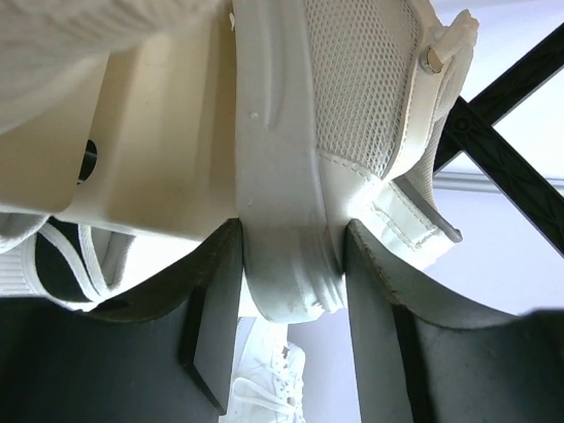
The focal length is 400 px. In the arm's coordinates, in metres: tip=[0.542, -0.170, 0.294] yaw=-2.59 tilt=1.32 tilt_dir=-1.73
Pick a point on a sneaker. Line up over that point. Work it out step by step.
Sneaker: at (352, 71)
Spot straight below the gripper: (15, 209)
Gap right in the picture ≈ -0.014 m, after correcting for the viewing angle (in raw pixels, the point is right of the landing spot)
Gap up in the picture ≈ 0.052 m
Picture right, in the arm's axes = (cos(yaw), sin(yaw)) = (cos(-2.59), sin(-2.59)) = (-0.852, -0.524)
Picture up, in the arm's axes = (-sin(yaw), cos(yaw)) = (0.524, -0.852)
Move = gap right × picture right + gap up × picture up = -0.014 × (-0.852, -0.524) + 0.052 × (0.524, -0.852) = (0.039, -0.037) m
Target = tip + move = (0.542, -0.170) + (0.039, -0.037) = (0.581, -0.207) m
Distance to move = √(0.039² + (-0.037)²) = 0.054 m
Lined up before moving (within 0.02 m)? 0.054 ≥ 0.02, so no
